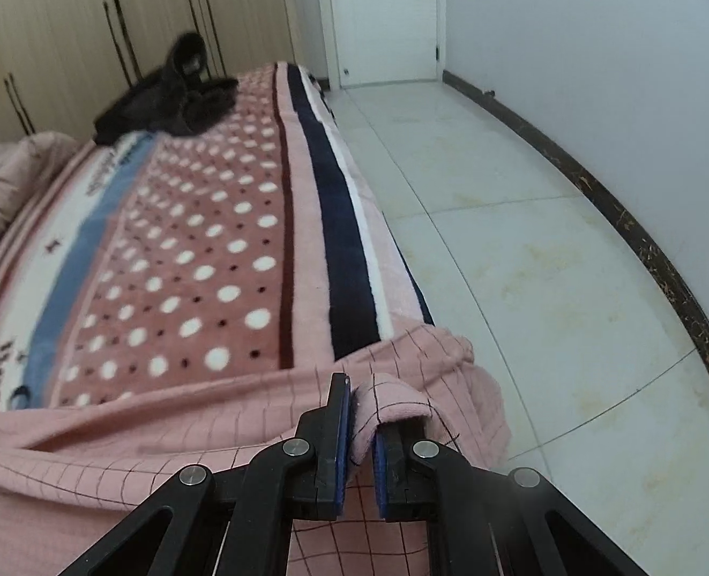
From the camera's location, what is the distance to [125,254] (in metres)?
0.326

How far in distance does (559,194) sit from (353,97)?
4.791 ft

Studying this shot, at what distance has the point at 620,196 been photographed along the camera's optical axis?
0.982 m

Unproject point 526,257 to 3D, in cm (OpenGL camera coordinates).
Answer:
(54.4, 10.1, -94.3)

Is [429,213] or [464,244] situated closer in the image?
[464,244]

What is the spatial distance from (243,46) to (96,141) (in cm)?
99.5

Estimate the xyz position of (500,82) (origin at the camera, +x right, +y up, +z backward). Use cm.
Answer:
(85.5, 121.6, -152.4)

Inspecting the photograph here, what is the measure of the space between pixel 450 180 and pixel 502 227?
0.314 m

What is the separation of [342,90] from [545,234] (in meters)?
1.788

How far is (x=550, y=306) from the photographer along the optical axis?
32.34 inches

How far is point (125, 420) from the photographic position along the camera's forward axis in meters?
0.165

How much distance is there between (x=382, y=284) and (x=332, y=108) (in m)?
1.924

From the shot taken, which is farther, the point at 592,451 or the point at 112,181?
the point at 592,451

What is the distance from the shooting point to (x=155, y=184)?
1.399 ft

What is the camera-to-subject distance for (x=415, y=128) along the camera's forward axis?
5.142 ft

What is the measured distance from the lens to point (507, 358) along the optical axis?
740 mm

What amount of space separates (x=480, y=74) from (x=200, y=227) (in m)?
2.132

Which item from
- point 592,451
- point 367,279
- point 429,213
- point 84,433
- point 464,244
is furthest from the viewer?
point 429,213

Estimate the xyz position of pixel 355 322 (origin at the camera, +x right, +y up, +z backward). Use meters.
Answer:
(0.001, -0.025, -0.238)

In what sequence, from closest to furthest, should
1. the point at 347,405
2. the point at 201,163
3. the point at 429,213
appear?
the point at 347,405 → the point at 201,163 → the point at 429,213

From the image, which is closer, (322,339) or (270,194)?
(322,339)

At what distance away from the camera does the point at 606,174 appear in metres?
1.030

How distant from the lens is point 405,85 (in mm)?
2078
